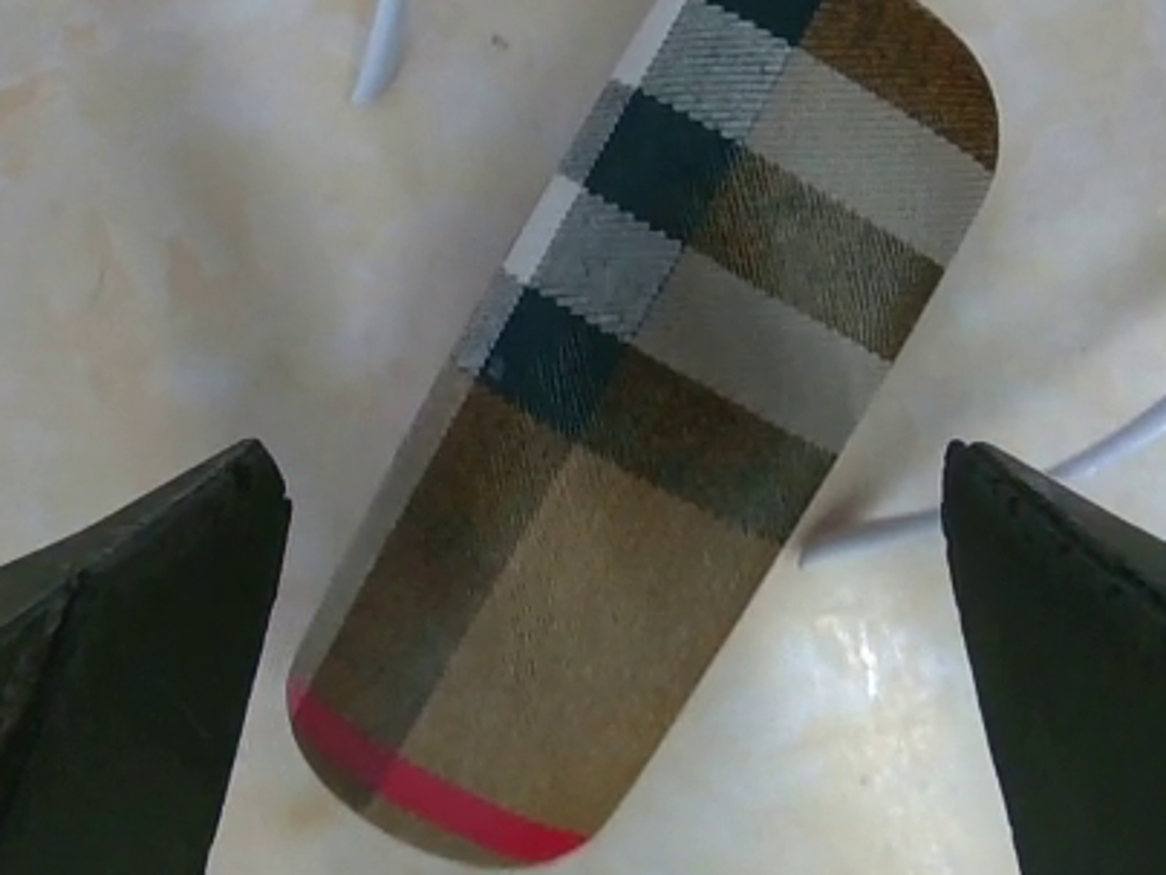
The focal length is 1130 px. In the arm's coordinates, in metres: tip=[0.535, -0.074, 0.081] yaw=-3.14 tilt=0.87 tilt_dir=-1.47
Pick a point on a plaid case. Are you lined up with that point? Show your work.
Plaid case: pixel (650, 420)
Where the gripper would land, going straight down: (628, 461)
Offset right in the picture: about 0.003 m
Offset up in the picture: about 0.006 m
Picture right, in the arm's axes = (cos(yaw), sin(yaw)) = (cos(-3.14), sin(-3.14)) = (-1.000, -0.002)
Picture up, in the arm's axes = (-sin(yaw), cos(yaw)) = (0.002, -1.000)
Move = offset right * picture right + offset up * picture up = 0.003 * (-1.000, -0.002) + 0.006 * (0.002, -1.000) = (-0.003, -0.006) m
New position = tip + move = (0.535, -0.074) + (-0.003, -0.006) = (0.532, -0.080) m
Length of the move = sqrt((-0.003)^2 + (-0.006)^2) = 0.007 m
Lined up (within 0.02 m)? 0.007 < 0.02, so yes
